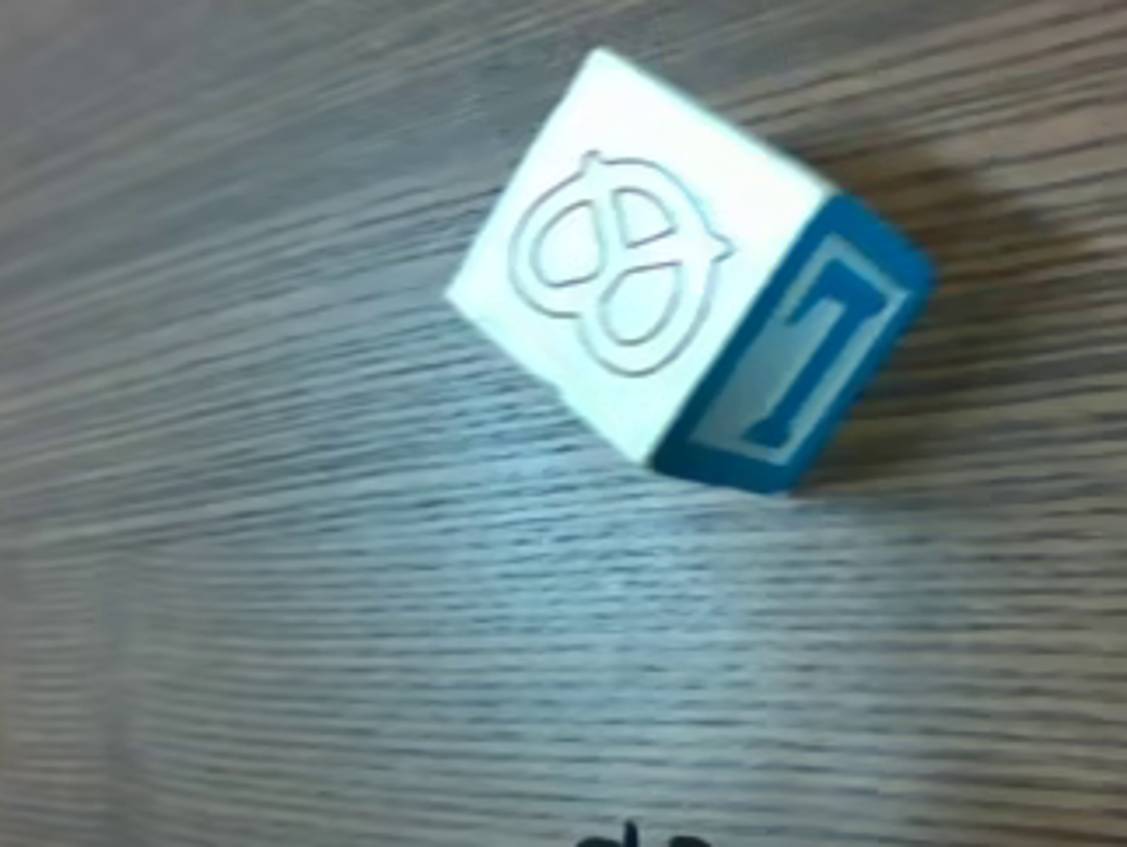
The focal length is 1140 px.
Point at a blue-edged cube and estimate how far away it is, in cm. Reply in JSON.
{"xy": [691, 281], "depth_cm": 9.9}
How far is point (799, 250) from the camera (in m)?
0.096
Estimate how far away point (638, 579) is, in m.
0.135
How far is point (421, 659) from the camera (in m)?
0.151
